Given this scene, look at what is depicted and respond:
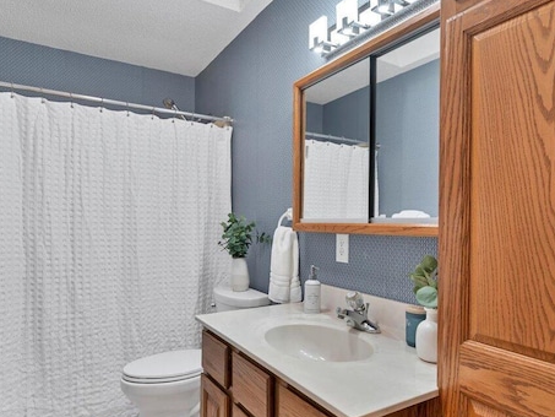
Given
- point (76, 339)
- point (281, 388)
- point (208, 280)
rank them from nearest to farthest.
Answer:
point (281, 388), point (76, 339), point (208, 280)

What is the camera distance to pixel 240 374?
1.25 metres

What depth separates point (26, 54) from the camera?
2865 mm

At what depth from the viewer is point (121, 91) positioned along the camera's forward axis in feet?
10.4

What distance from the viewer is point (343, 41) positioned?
5.54 ft

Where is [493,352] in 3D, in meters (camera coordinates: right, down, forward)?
(0.43, 0.29, 0.75)

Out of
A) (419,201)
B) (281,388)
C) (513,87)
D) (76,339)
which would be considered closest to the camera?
(513,87)

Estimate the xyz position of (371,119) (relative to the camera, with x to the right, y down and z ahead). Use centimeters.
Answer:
(38, -35, 154)

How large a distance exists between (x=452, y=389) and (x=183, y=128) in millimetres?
2295

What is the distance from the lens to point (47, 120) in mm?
2263

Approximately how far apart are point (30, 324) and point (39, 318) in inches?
2.1

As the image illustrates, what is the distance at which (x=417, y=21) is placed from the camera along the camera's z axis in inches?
52.0

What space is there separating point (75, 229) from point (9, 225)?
1.04 ft

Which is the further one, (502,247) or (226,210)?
(226,210)

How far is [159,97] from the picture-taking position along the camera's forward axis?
3.33m

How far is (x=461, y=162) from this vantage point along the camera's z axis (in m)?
0.83

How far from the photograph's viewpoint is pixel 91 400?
7.53ft

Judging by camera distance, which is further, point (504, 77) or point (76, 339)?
point (76, 339)

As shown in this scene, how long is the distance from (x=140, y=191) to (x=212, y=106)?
1.01 metres

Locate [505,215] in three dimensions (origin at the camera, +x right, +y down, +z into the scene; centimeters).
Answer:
(44, 1, 74)

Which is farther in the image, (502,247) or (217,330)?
(217,330)

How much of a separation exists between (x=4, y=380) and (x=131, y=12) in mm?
2233

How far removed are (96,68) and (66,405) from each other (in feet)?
7.83
